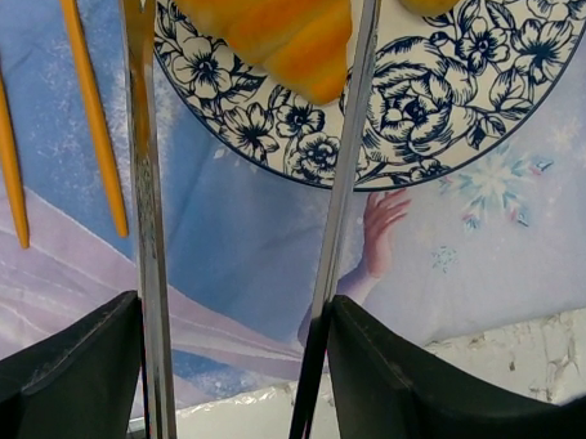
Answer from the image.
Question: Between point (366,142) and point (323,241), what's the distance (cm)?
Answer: 5.7 centimetres

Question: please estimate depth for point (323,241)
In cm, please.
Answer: 27.5 centimetres

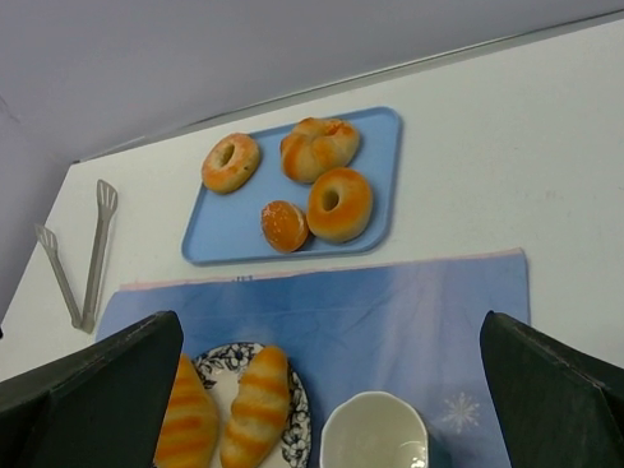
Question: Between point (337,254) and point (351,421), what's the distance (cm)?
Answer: 24.4 centimetres

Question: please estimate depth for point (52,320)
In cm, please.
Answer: 78.2 centimetres

